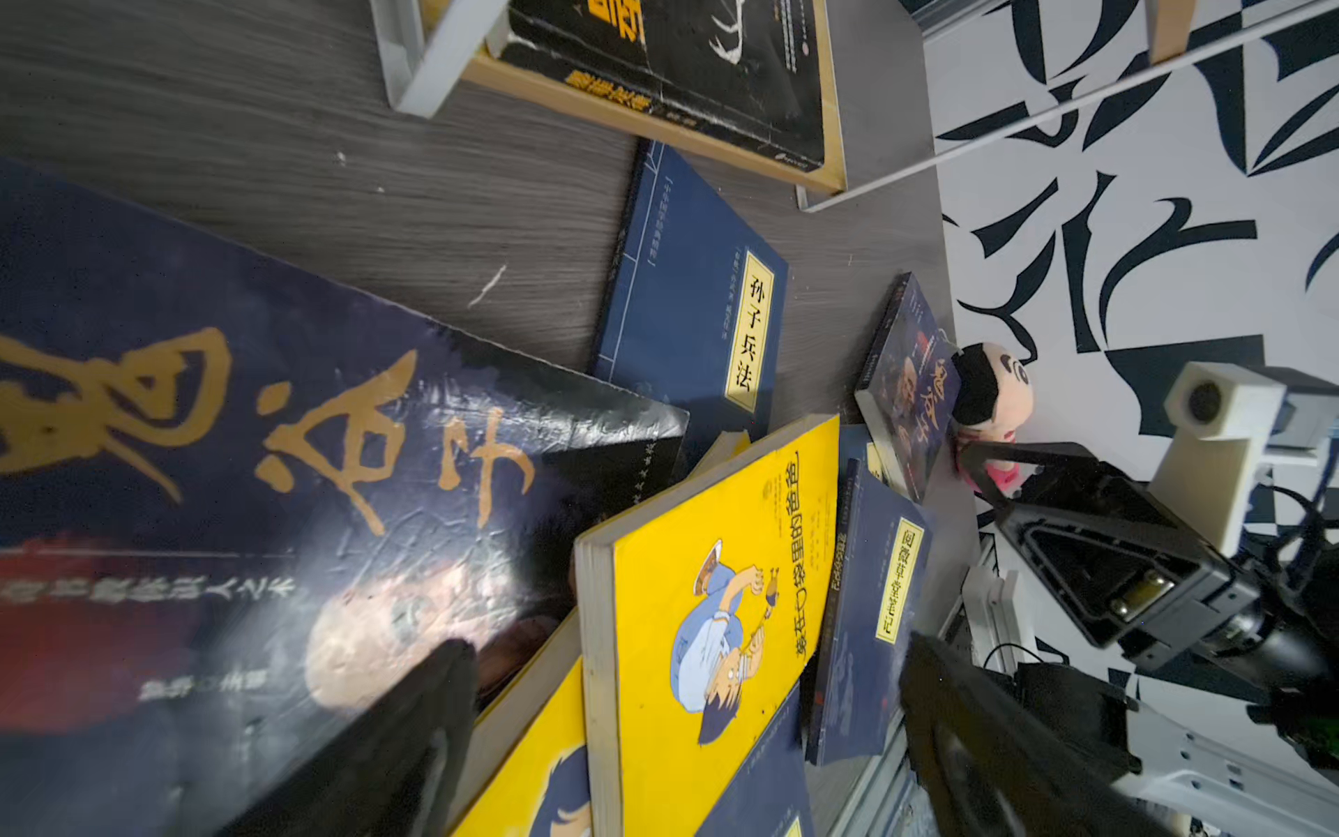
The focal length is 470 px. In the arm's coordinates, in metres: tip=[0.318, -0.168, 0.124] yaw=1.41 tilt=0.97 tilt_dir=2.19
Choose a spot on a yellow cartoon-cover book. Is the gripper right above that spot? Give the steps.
Yellow cartoon-cover book: pixel (537, 797)
Going straight down, the gripper lands at: (487, 593)
Error right in the image ~ 0.012 m
Error up in the image ~ -0.057 m
Image right, in the arm's axes = (cos(yaw), sin(yaw)) = (cos(1.41), sin(1.41)) = (0.160, 0.987)
Image up, in the arm's axes = (-sin(yaw), cos(yaw)) = (-0.987, 0.160)
Move = error right * image right + error up * image up = 0.012 * (0.160, 0.987) + (-0.057) * (-0.987, 0.160) = (0.058, 0.003) m
New position = tip + move = (0.318, -0.168) + (0.058, 0.003) = (0.376, -0.165) m
Length of the move = sqrt(0.058**2 + 0.003**2) = 0.058 m
Lined up (within 0.02 m)? 0.058 >= 0.02, so no
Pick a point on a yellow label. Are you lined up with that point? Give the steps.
Yellow label: pixel (755, 291)
Going straight down, the gripper lands at: (487, 593)
Error right in the image ~ 0.165 m
Error up in the image ~ 0.145 m
Image right, in the arm's axes = (cos(yaw), sin(yaw)) = (cos(1.41), sin(1.41)) = (0.160, 0.987)
Image up, in the arm's axes = (-sin(yaw), cos(yaw)) = (-0.987, 0.160)
Move = error right * image right + error up * image up = 0.165 * (0.160, 0.987) + 0.145 * (-0.987, 0.160) = (-0.117, 0.186) m
New position = tip + move = (0.318, -0.168) + (-0.117, 0.186) = (0.201, 0.018) m
Length of the move = sqrt((-0.117)**2 + 0.186**2) = 0.220 m
Lined up (within 0.02 m)? 0.220 >= 0.02, so no
